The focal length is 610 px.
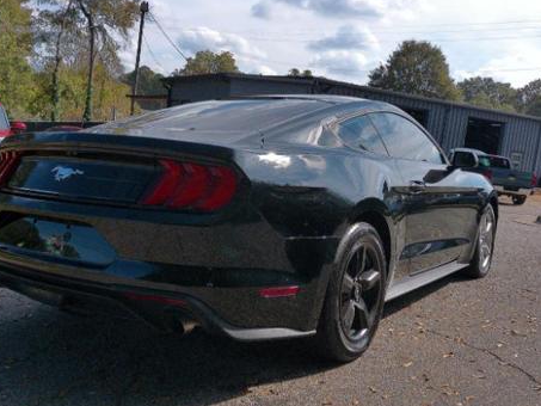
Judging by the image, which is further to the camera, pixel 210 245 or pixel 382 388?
pixel 382 388

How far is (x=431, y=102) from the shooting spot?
89.1 ft

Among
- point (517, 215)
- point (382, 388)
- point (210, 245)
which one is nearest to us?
point (210, 245)

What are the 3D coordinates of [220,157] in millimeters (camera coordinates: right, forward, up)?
(-226, 2742, 207)

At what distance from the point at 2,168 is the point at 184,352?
4.75ft

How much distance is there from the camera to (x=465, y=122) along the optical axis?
28505 mm

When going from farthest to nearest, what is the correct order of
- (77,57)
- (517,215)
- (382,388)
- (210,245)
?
1. (77,57)
2. (517,215)
3. (382,388)
4. (210,245)

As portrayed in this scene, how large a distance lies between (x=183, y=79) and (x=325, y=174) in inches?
893

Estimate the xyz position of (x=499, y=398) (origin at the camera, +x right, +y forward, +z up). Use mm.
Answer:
(1187, 3203, -1012)

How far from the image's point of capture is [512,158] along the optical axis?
31.4 metres

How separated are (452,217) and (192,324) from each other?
2.94 metres

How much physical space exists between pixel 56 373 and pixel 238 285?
3.64ft

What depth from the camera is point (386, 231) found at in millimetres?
3751

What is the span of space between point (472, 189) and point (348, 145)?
2234mm

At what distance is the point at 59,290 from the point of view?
2780 millimetres

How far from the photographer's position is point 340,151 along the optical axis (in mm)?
3495

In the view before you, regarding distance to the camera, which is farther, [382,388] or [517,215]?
[517,215]

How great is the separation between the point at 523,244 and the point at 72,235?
289 inches

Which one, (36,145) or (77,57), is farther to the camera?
(77,57)

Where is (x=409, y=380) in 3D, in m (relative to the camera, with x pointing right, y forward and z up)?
(0.75, 3.34, -0.96)

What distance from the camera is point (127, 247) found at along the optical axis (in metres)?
2.69

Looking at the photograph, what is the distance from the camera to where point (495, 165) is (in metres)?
21.9

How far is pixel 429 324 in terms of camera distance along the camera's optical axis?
14.4 ft
